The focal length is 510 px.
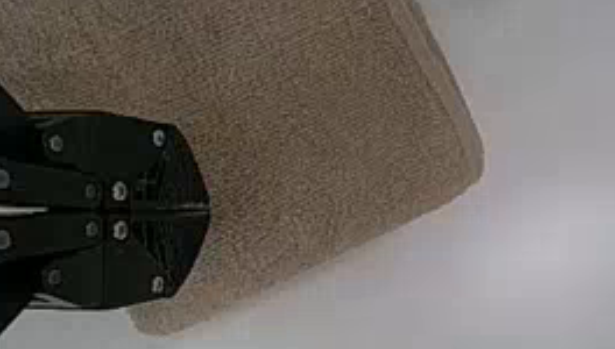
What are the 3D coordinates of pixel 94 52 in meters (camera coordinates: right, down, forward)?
(-0.091, -0.052, 0.237)

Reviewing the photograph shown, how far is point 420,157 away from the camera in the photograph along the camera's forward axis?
0.846 feet

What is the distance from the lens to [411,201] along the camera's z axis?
0.259 m

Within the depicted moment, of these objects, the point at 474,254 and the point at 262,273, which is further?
the point at 474,254

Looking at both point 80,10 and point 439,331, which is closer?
point 80,10

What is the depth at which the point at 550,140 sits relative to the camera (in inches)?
12.25

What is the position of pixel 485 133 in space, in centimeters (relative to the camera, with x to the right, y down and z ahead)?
(10.8, -2.5, 29.8)

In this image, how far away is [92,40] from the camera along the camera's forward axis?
0.236 metres

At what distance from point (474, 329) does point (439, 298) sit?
0.127 feet

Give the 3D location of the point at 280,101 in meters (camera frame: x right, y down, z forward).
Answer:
(-0.012, -0.034, 0.246)

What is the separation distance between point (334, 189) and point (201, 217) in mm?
74

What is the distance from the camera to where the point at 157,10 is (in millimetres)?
237

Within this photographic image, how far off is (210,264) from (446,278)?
14.9 cm

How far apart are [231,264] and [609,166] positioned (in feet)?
0.865

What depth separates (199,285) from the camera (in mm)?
245

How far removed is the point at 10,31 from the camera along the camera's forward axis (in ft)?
0.761

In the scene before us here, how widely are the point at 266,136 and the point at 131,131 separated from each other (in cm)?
8.3

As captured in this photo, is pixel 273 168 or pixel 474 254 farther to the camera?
pixel 474 254

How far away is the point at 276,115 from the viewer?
0.246m

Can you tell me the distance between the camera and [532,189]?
314 millimetres

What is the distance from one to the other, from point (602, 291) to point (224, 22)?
320 millimetres
